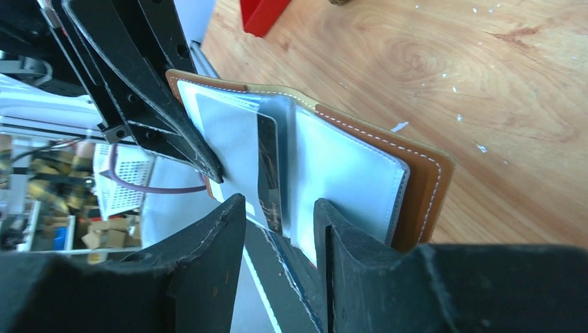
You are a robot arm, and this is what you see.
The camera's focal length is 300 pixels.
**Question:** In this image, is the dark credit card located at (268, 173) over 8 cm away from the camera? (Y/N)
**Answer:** Y.

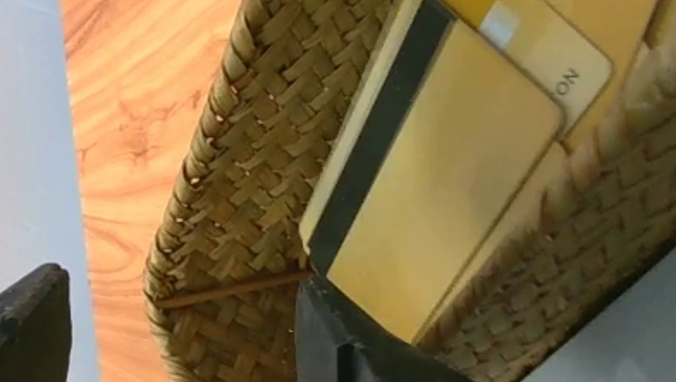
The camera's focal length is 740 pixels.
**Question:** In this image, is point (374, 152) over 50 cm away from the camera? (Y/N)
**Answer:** N.

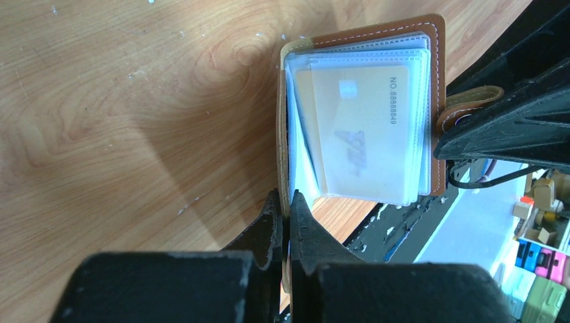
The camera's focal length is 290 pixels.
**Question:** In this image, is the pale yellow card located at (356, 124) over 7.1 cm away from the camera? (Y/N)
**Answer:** Y.

